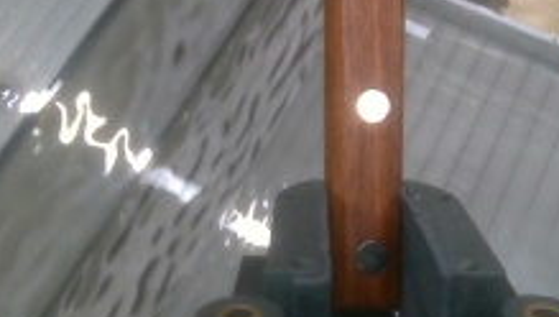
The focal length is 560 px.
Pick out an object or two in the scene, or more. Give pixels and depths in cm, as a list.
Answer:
- brown wooden handle (363, 75): 8.3 cm

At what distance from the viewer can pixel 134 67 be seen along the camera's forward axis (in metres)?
0.174

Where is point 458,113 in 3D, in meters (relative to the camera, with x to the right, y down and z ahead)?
(0.073, -0.018, 0.222)

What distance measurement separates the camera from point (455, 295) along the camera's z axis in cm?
6.8

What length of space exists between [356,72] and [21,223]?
0.113 m

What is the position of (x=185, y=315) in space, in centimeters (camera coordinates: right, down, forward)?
(-3.3, 5.6, 19.8)

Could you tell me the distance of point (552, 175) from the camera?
0.687ft

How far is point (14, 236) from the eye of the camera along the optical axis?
155 millimetres

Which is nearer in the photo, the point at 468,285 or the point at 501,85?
the point at 468,285

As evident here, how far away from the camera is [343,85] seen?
83mm

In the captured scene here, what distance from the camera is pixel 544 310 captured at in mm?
67

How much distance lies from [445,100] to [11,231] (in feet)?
0.536

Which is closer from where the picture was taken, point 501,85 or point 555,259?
point 555,259

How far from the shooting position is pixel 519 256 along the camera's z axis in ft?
0.649

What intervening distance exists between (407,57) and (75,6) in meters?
0.147

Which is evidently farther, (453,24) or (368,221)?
(453,24)

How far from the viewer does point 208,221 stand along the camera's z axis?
0.687 feet

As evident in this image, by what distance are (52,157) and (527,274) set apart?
16.3cm
